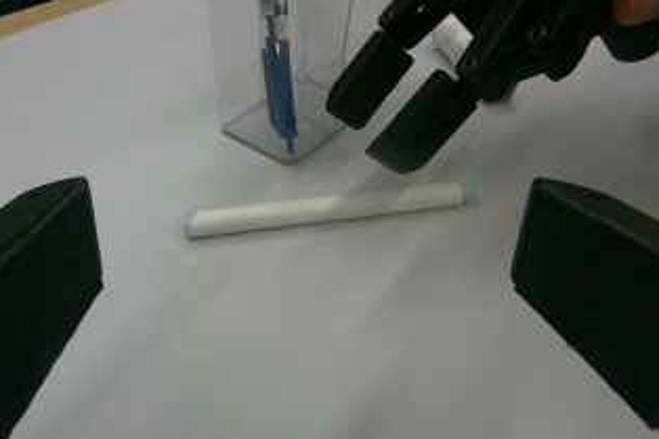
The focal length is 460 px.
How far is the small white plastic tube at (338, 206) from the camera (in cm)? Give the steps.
Actual size ≈ 14.8 cm
Edges: (185, 226), (474, 190)
Size in pixels = √((474 - 185)² + (226 - 190)²) = 291 px
Distance = focal length · actual size / size in pixels = 460 · 14.8 / 291 = 23.4 cm
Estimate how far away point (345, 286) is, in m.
0.205
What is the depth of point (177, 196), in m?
0.246
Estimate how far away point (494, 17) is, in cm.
15.6
